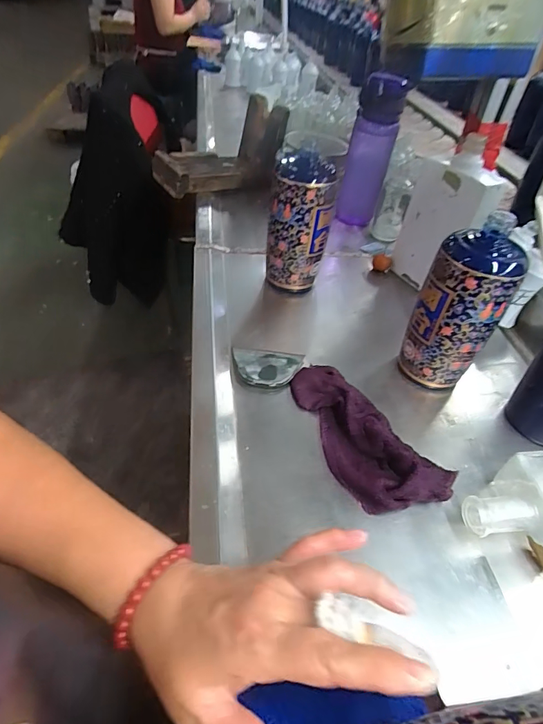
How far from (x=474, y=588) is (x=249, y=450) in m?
0.215

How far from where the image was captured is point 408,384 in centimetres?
49.5

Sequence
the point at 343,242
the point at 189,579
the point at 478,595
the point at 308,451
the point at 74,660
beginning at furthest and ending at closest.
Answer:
the point at 343,242 → the point at 308,451 → the point at 478,595 → the point at 189,579 → the point at 74,660

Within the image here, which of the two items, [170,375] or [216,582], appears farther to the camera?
[170,375]

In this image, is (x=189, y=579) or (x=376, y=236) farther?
(x=376, y=236)

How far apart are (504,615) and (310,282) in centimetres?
43.2

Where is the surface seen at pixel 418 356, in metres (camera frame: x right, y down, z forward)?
(0.164, -0.007, 0.471)

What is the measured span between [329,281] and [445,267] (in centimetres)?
30.0

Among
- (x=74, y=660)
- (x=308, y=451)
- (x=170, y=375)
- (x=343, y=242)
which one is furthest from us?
(x=170, y=375)

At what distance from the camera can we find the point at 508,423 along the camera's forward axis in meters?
0.469

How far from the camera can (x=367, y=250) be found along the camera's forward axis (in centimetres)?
72.2

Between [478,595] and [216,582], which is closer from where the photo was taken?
[216,582]

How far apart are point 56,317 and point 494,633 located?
172.3 cm

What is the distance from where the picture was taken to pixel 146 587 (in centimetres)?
24.1

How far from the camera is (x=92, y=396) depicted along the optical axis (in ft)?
3.812

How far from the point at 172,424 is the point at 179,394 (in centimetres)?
12.1

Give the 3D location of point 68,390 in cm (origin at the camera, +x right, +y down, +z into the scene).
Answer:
(-56.3, 7.9, 116.4)

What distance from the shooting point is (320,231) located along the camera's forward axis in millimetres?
544

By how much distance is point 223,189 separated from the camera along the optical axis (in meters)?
0.822

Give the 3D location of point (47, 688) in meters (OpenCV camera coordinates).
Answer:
(-0.101, 0.147, 0.189)

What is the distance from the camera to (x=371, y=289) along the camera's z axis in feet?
2.180

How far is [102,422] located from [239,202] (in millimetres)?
676

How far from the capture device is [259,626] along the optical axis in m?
0.207
